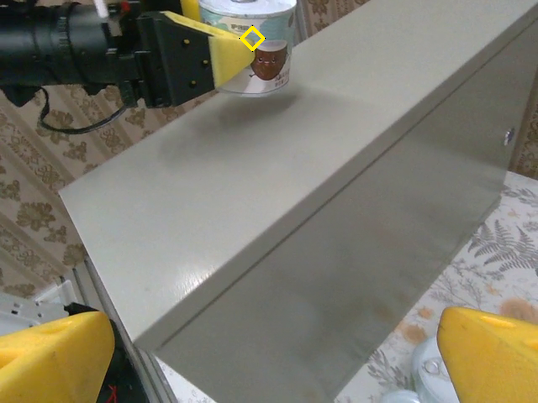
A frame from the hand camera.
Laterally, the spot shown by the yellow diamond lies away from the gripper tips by 0.013 metres left.
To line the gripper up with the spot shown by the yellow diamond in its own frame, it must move 0.079 metres up.
